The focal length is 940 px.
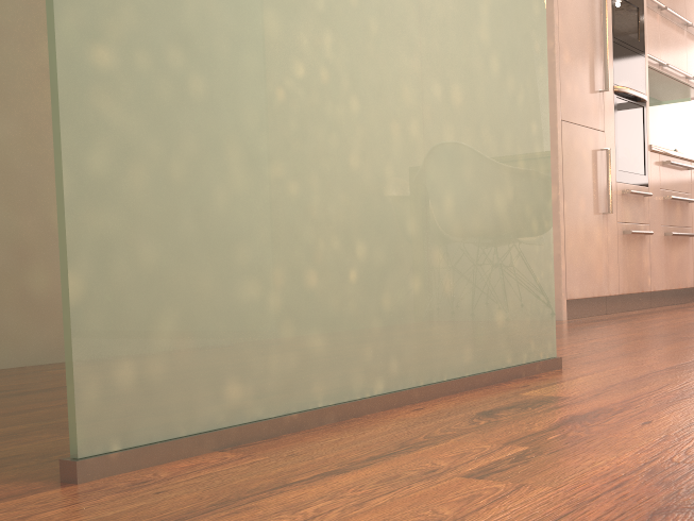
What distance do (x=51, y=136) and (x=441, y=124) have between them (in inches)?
63.4

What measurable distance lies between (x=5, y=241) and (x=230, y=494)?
6.69ft

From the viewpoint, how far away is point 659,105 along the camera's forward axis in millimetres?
7322

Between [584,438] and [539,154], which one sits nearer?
[584,438]

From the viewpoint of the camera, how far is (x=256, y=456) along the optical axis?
47.9 inches

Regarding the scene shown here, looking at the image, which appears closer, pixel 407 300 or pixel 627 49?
pixel 407 300

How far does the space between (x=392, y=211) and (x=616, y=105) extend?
3.44m

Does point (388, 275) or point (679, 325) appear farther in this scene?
point (679, 325)

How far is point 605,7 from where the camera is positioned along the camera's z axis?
455cm

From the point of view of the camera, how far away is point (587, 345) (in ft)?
9.12

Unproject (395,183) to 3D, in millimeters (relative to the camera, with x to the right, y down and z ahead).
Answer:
(86, -134, 1652)

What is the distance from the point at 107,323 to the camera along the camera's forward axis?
115cm

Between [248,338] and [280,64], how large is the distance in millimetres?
413

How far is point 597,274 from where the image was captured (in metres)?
4.49

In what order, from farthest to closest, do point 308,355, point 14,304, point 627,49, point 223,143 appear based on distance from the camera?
1. point 627,49
2. point 14,304
3. point 308,355
4. point 223,143

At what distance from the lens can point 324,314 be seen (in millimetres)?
1481

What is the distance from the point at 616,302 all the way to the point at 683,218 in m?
1.15

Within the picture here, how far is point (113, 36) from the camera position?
3.89 ft

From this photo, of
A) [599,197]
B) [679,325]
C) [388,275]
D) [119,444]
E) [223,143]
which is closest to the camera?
[119,444]

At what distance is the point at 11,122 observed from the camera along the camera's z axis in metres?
2.86

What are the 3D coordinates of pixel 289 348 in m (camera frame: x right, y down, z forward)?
(-0.09, 0.13, 1.41)

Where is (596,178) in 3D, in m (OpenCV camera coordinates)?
(1.21, -0.40, 4.51)

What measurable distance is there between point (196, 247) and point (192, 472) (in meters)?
0.31
